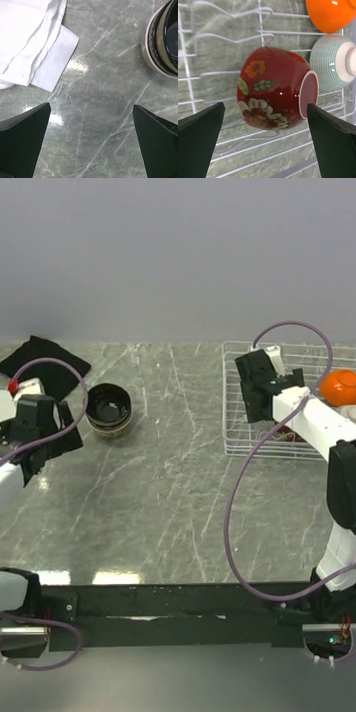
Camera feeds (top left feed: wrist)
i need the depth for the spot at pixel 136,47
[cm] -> 26.6 cm.
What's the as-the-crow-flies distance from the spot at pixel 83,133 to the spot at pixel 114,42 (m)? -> 0.176 m.
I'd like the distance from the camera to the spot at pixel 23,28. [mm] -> 223 mm.
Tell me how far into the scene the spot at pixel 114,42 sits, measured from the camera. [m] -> 0.263 m.
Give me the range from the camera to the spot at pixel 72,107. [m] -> 0.265 m.
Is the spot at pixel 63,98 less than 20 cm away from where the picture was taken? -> Nope.
